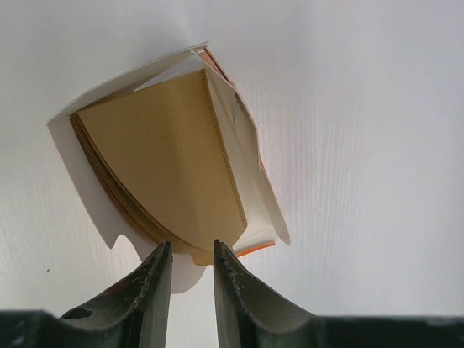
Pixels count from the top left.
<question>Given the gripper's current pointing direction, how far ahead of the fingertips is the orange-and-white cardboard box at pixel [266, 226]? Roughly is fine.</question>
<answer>Looks like 68 millimetres.</answer>
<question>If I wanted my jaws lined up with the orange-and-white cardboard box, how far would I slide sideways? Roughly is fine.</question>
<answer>Maybe 54 millimetres right.</answer>
